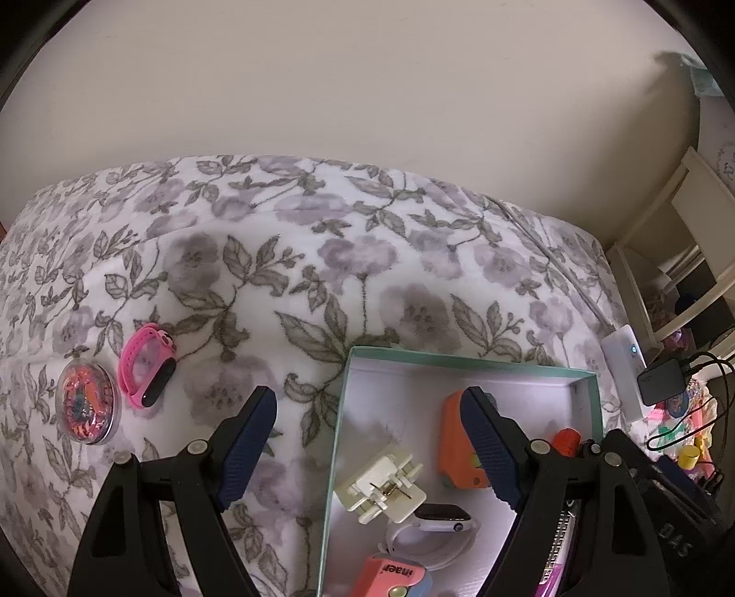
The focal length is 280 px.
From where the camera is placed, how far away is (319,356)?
205 mm

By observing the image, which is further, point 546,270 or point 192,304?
point 546,270

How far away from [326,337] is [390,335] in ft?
0.16

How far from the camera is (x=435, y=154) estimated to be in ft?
1.04

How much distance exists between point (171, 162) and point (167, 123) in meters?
0.07

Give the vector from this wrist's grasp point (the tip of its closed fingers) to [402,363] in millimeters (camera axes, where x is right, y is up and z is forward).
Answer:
(26, 1, 66)

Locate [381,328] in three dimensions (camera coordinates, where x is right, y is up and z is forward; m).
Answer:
(0.012, -0.010, 0.223)

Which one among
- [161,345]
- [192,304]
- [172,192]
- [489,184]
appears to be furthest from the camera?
[489,184]

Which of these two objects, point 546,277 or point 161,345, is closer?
point 161,345

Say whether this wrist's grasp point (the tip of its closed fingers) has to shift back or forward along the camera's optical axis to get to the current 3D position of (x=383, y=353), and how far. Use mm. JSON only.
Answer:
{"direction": "forward", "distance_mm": 55}

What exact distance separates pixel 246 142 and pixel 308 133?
8.8 cm

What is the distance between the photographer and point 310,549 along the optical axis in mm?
138

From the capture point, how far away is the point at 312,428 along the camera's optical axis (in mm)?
180

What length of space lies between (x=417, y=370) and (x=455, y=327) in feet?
0.19

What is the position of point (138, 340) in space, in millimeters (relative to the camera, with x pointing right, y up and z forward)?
(-186, -20, 175)

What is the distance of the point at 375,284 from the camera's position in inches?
9.50

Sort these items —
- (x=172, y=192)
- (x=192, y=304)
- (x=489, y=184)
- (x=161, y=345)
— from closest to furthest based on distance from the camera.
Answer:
(x=161, y=345)
(x=192, y=304)
(x=172, y=192)
(x=489, y=184)

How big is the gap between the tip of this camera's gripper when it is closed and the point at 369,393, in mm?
67

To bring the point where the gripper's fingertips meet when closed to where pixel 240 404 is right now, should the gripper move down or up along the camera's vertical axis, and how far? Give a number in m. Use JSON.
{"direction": "down", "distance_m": 0.028}

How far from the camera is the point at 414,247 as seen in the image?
0.27 metres

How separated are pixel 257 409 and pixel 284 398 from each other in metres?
0.11

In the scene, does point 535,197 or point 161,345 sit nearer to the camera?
point 161,345

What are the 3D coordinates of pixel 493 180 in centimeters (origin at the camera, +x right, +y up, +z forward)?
(18.0, 19.0, 33.7)

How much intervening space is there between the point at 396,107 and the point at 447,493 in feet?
1.28

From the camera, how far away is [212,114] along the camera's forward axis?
267 millimetres

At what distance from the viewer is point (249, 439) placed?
76 mm

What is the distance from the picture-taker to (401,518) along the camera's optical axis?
118mm
